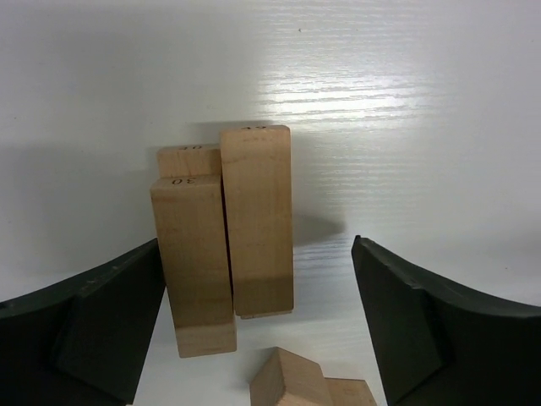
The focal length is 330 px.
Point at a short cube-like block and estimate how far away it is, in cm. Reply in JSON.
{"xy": [290, 380], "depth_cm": 16.0}
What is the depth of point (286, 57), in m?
0.132
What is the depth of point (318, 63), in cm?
13.4
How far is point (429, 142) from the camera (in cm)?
15.1
